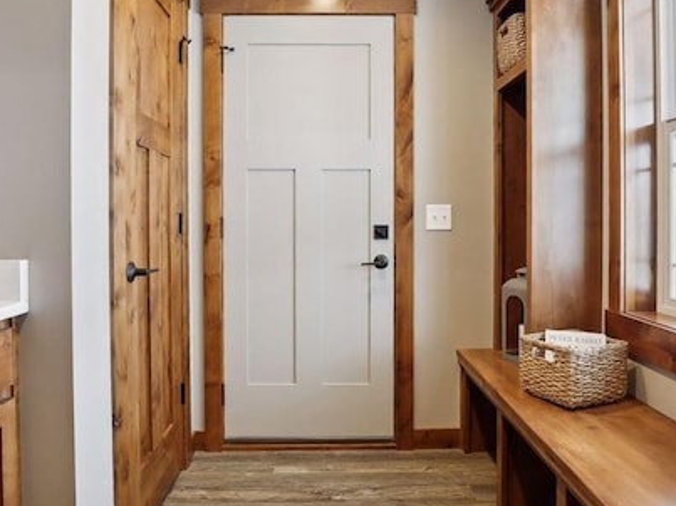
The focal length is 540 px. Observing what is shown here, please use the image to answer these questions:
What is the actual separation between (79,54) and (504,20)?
6.32 ft

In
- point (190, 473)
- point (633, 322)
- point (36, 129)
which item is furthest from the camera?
point (190, 473)

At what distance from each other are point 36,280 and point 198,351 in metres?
1.35

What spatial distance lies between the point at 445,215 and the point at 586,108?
2.69 ft

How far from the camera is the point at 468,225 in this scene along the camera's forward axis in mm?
2649

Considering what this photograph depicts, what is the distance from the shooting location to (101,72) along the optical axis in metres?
1.51

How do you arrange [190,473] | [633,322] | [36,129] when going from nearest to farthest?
[36,129]
[633,322]
[190,473]

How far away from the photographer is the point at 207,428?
2.65m

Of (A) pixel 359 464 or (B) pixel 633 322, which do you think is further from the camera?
(A) pixel 359 464

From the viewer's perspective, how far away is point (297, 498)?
2239mm

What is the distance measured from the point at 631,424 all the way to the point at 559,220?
0.77 m

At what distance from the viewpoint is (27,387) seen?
54.0 inches

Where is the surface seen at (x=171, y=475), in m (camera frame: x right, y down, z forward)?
(-0.69, 0.92, 2.31)

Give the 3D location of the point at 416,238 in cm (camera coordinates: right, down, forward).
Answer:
(38, -7, 263)

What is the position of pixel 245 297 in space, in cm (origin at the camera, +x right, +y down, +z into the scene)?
(-45, 21, 264)

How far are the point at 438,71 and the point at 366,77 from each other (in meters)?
0.36

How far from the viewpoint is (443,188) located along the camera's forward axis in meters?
2.62

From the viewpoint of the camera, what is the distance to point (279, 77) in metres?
2.54

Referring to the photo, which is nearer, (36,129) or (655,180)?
(36,129)

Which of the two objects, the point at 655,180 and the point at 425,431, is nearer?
the point at 655,180

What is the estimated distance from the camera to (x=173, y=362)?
92.5 inches

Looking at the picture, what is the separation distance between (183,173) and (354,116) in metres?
0.85

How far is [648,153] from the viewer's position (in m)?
1.88
